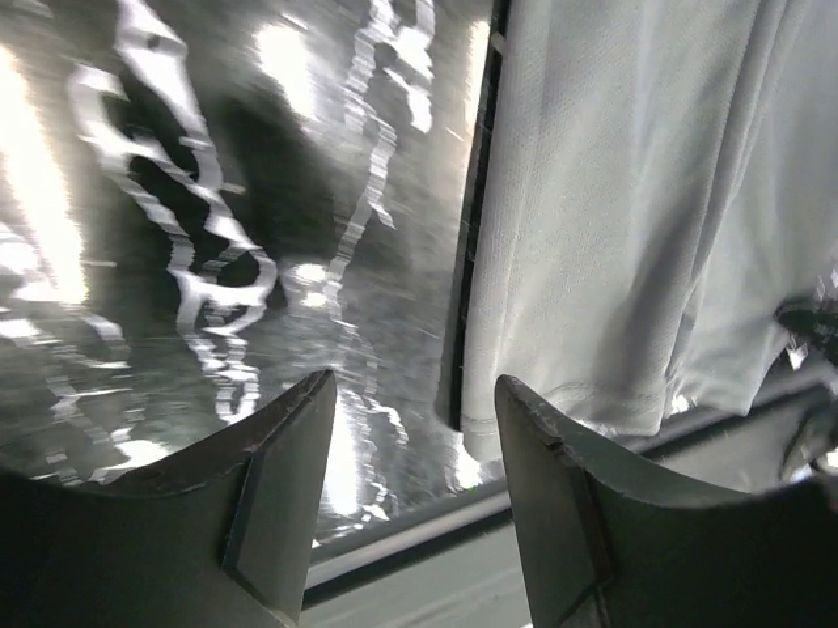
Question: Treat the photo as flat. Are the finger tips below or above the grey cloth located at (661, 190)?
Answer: below

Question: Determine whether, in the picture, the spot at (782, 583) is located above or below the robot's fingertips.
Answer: below

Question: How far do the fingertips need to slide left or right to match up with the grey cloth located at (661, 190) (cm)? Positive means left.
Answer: -10.2

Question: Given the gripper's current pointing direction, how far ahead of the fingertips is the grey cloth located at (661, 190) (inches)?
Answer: 3.8

